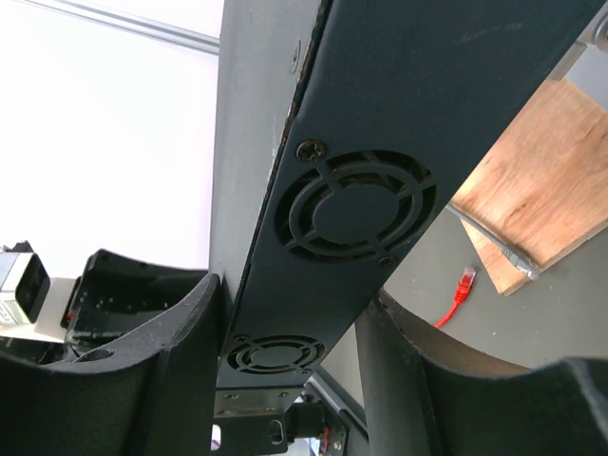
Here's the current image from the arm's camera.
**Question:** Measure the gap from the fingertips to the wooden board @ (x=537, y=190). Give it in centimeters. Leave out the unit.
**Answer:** 30.7

